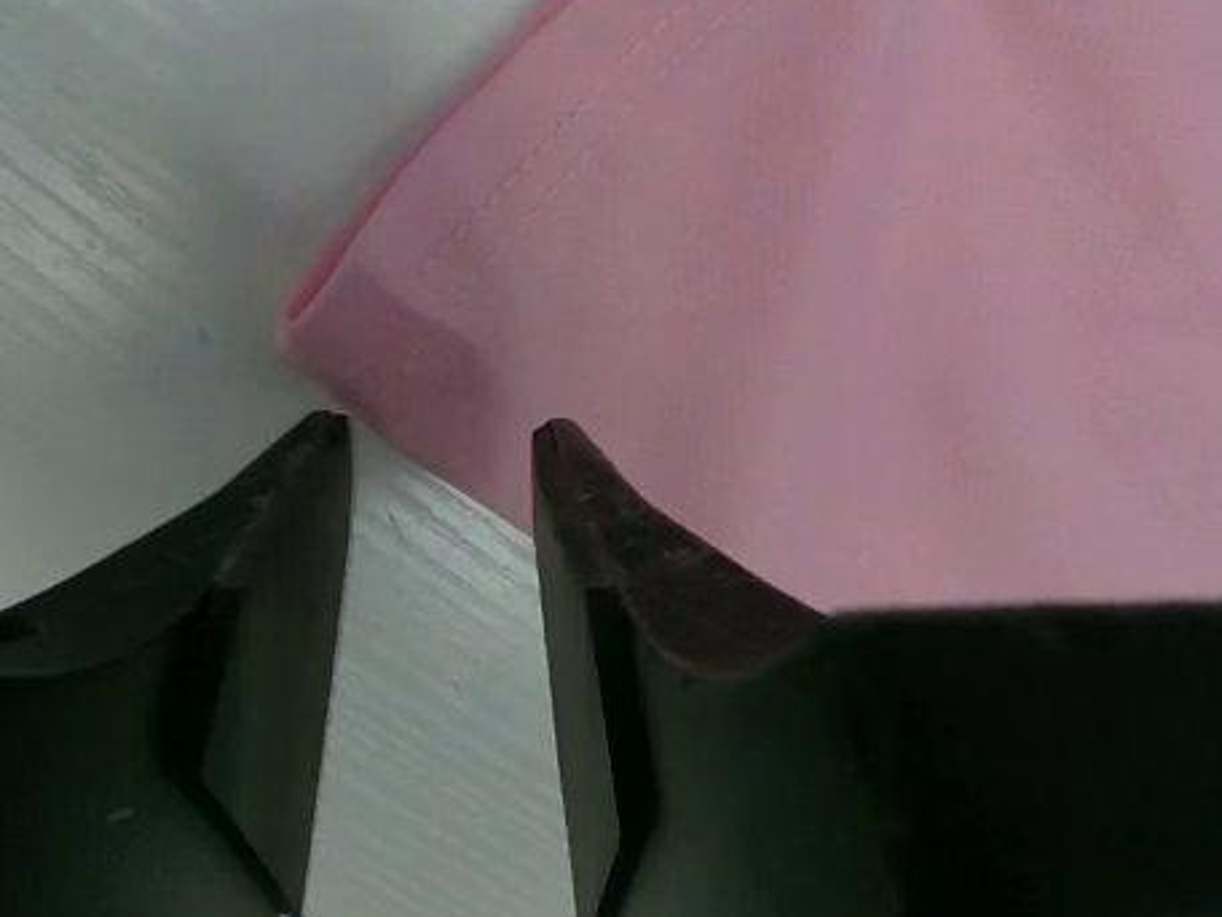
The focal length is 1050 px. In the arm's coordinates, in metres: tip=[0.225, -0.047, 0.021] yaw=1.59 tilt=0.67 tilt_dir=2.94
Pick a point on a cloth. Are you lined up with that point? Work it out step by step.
Cloth: at (891, 202)
Where the gripper would land if lowered vertically: (428, 415)
Gap right in the image ≈ 0.072 m
Gap up in the image ≈ 0.032 m
Image right, in the arm's axes = (cos(yaw), sin(yaw)) = (cos(1.59), sin(1.59)) = (-0.019, 1.000)
Image up, in the arm's axes = (-sin(yaw), cos(yaw)) = (-1.000, -0.019)
Move = gap right × image right + gap up × image up = 0.072 × (-0.019, 1.000) + 0.032 × (-1.000, -0.019) = (-0.033, 0.071) m
New position = tip + move = (0.225, -0.047) + (-0.033, 0.071) = (0.192, 0.024) m
Length of the move = √((-0.033)² + 0.071²) = 0.078 m
Lined up (within 0.02 m)? 0.078 ≥ 0.02, so no
